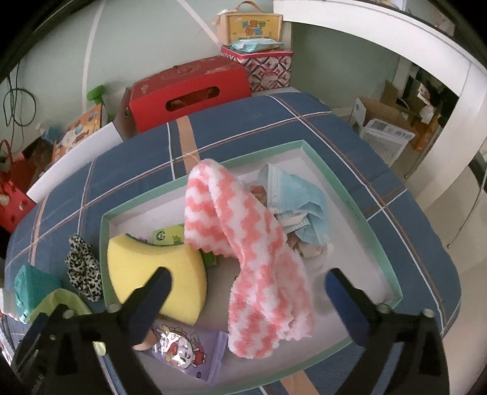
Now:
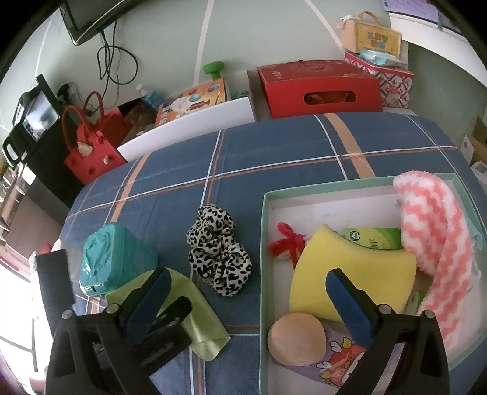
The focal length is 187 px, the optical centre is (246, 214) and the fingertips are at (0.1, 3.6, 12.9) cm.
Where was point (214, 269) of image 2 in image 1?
[83, 282]
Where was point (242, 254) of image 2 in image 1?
[94, 267]
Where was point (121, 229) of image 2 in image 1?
[28, 267]
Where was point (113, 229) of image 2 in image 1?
[24, 268]
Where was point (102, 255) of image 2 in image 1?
[22, 289]
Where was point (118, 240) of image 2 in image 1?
[28, 276]
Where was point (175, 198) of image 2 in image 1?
[65, 231]
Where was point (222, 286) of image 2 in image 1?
[89, 294]
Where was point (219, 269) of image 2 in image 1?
[84, 281]
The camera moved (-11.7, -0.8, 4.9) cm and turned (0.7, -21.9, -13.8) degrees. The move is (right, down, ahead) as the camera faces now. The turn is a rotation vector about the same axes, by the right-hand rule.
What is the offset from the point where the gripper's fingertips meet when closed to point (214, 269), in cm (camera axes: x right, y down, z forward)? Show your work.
Same point in image 1: (83, 282)
Lens distortion: too large to triangulate
Estimated depth ≈ 18.0 cm
Right of the camera ≈ -3.2 cm
Down from the camera ≈ 5.6 cm
Offset = (right, down, depth) - fingertips = (-3.2, 5.6, 18.0) - (0.1, 3.6, 12.9) = (-3.3, 2.0, 5.1) cm
Would the fingertips close on that exact spot? no
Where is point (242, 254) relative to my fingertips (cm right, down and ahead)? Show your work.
Same point in image 1: (94, 267)
Lens distortion: too large to triangulate
Estimated depth ≈ 17.4 cm
Right of the camera = (x - centre x) * depth / focal length = (242 - 246) * 17.4 / 187 = -0.4 cm
Down from the camera = (y - centre y) * depth / focal length = (254 - 214) * 17.4 / 187 = 3.7 cm
Offset = (right, down, depth) - fingertips = (-0.4, 3.7, 17.4) - (0.1, 3.6, 12.9) = (-0.5, 0.1, 4.5) cm
Would the fingertips close on that exact spot? no
